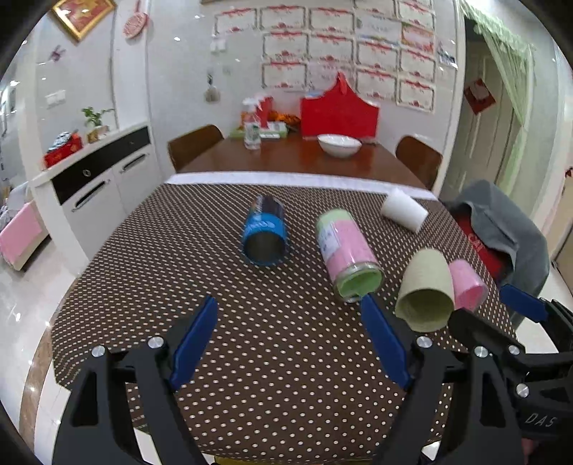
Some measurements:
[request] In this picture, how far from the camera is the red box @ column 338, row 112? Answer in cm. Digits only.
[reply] 97.8
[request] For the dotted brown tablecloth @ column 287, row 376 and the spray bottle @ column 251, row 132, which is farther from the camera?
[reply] spray bottle
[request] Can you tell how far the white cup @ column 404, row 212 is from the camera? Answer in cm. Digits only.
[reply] 39.4
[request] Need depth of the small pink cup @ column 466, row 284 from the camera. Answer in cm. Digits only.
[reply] 23.0
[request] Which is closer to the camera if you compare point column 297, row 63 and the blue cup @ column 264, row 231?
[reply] blue cup @ column 264, row 231
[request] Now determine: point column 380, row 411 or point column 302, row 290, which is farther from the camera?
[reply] point column 302, row 290
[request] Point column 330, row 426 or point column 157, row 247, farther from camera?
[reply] point column 157, row 247
